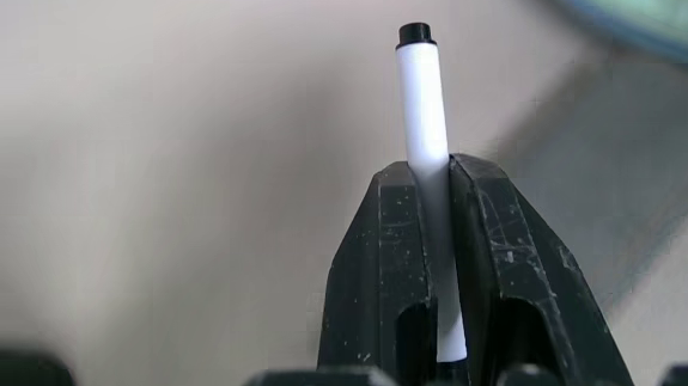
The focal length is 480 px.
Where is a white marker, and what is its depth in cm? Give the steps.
Position in the image: (419, 72)
Endpoints: (414, 23), (449, 362)
Apparent size = sqrt((449 - 414)^2 + (362 - 23)^2) = 341 px
Real size ≈ 6.6 cm
Depth = focal length * real size / apparent size = 480 * 6.6 / 341 = 9.3 cm
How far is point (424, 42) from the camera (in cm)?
9.8
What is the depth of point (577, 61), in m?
0.222
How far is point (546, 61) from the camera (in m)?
0.225
